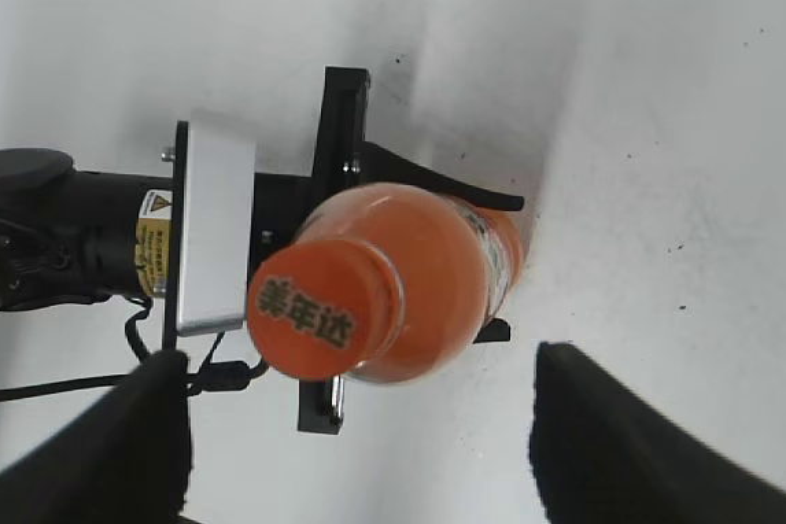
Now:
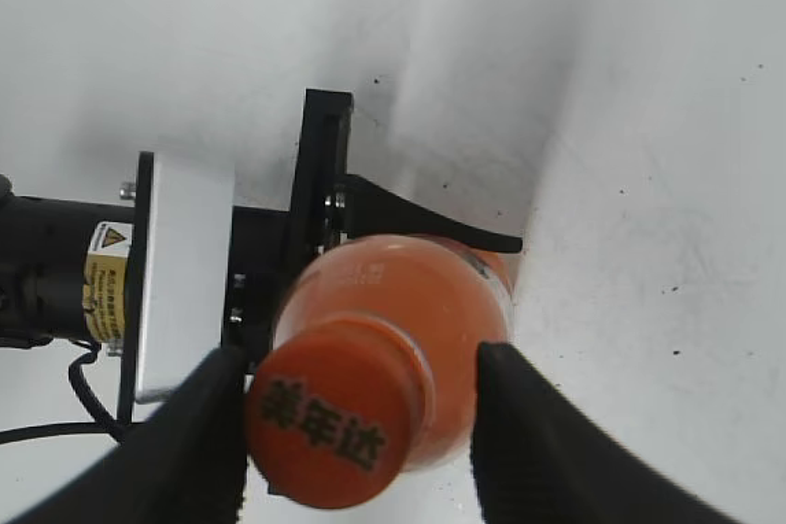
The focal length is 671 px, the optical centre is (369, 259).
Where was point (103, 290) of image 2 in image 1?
[152, 248]
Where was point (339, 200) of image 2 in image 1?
[355, 166]
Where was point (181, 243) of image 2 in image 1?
[212, 197]
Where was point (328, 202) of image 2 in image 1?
[346, 167]
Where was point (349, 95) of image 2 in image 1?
[364, 71]
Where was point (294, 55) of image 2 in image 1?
[322, 40]
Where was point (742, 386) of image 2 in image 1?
[747, 339]
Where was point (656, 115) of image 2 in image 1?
[660, 83]
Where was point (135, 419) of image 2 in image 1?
[176, 349]
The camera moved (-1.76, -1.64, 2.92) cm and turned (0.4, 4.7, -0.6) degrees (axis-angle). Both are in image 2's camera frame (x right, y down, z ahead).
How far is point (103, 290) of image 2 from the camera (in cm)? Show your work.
Same point in image 1: (152, 248)
Lens distortion: small
Corrected for the turn = (152, 248) rotated by (-0.4, -4.7, 0.6) degrees = (90, 250)
Disparity in y = 250 - 290 = -40 px
Pixels from centre = 250 - 259 = -9 px
Depth = (focal length * move down - pixels from centre * move ahead) / disparity = (671 * (-1.64) - (-9) * 2.92) / (-40) = (-1100.44 - (-26.28)) / (-40) = -1074.16 / (-40) = 26.9 cm
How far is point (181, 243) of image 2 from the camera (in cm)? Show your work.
Same point in image 1: (212, 197)
Lens distortion: small
Corrected for the turn = (212, 197) rotated by (-0.4, -4.7, 0.6) degrees = (153, 198)
Disparity in y = 198 - 243 = -45 px
Pixels from centre = 198 - 259 = -61 px
Depth = (focal length * move down - pixels from centre * move ahead) / disparity = (671 * (-1.64) - (-61) * 2.92) / (-45) = (-1100.44 - (-178.12)) / (-45) = -922.32 / (-45) = 20.5 cm
